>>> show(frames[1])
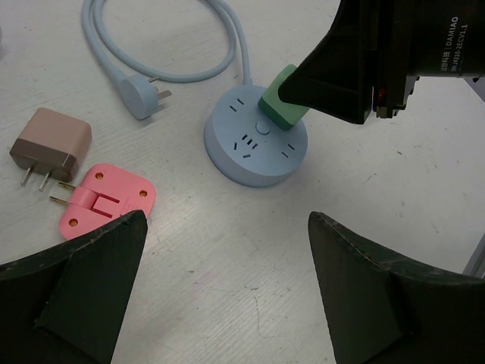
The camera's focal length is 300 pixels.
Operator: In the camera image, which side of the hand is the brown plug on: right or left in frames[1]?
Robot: Left.
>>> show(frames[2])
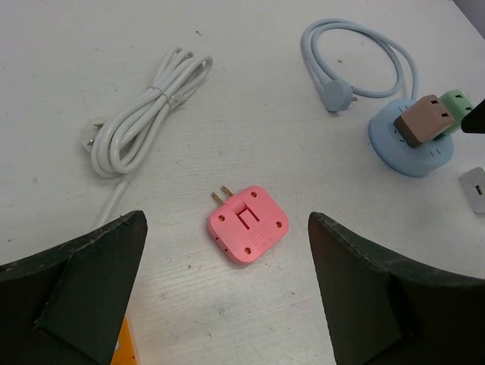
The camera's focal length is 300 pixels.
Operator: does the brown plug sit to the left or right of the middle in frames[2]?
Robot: Right.
